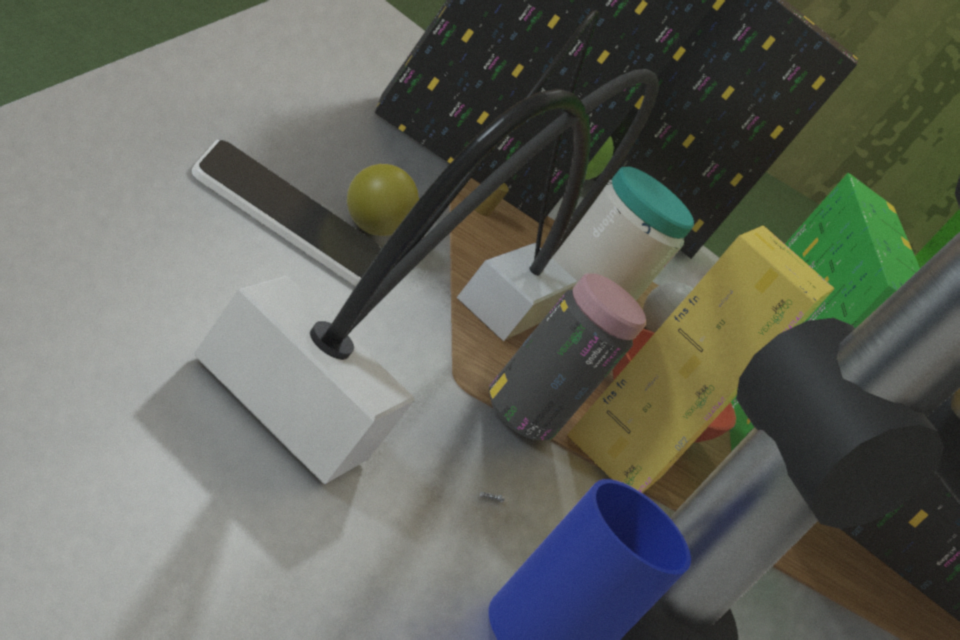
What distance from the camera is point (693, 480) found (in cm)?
113.6

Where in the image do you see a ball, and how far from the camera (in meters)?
(381,198), 1.090 meters

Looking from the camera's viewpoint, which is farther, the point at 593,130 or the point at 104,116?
the point at 593,130

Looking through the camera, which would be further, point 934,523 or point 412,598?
point 934,523

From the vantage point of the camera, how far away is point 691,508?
873mm

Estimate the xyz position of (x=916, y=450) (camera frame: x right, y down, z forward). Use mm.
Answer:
(249, 74, 809)

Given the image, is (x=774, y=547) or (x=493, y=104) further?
(x=493, y=104)

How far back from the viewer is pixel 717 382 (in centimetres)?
100.3

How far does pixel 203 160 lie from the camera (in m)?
1.030

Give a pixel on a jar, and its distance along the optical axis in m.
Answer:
(627,233), 1.178 m

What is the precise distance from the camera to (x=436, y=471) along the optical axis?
913 millimetres

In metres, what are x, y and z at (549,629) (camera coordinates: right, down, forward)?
(0.039, 0.173, 0.794)

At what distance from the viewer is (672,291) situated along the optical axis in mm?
1299

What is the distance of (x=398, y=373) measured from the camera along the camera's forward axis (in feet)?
3.220

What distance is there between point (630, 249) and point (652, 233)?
0.074 feet

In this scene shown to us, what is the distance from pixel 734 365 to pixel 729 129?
23.52 inches

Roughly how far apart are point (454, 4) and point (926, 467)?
652 mm

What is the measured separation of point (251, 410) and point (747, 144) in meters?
0.856

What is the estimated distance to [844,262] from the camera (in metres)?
1.265
